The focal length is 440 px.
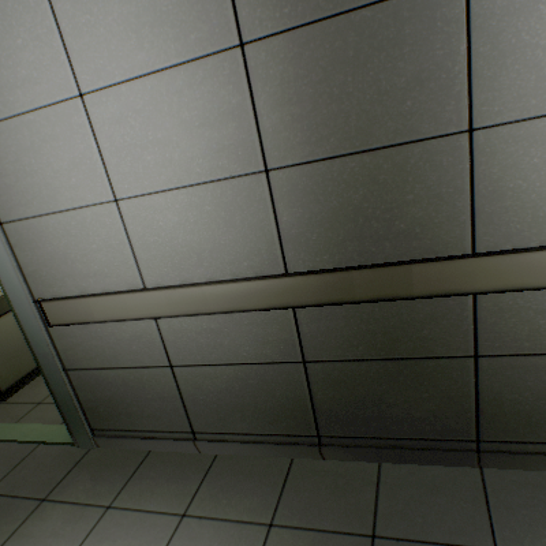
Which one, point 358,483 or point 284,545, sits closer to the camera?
point 284,545

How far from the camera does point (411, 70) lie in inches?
67.3

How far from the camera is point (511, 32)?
1594 mm

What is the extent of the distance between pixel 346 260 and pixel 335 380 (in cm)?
66

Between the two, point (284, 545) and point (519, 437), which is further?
point (519, 437)

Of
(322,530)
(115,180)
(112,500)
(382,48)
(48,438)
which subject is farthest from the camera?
(48,438)

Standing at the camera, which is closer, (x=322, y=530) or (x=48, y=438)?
(x=322, y=530)

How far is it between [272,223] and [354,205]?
1.24ft

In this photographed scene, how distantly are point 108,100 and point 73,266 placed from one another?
934mm

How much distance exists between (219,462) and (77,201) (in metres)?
1.71

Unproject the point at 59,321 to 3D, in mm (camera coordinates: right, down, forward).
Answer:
(-1294, 303, 2586)

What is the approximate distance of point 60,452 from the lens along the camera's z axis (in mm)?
2989

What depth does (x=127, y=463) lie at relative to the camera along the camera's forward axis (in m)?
2.73

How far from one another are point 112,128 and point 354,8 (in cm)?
116

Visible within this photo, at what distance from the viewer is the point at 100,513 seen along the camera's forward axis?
7.70ft

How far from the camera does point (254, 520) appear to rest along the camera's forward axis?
2.11 m

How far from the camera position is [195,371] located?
8.17ft

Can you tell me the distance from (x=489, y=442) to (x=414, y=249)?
42.4 inches

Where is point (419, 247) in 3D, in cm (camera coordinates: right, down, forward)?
(63, -10, 191)

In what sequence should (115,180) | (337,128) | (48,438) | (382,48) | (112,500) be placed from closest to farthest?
(382,48), (337,128), (115,180), (112,500), (48,438)

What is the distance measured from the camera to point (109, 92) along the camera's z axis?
81.0 inches

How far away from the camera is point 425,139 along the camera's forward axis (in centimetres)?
177

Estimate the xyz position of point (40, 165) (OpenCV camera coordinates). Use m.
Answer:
(-1.21, -0.54, 2.29)
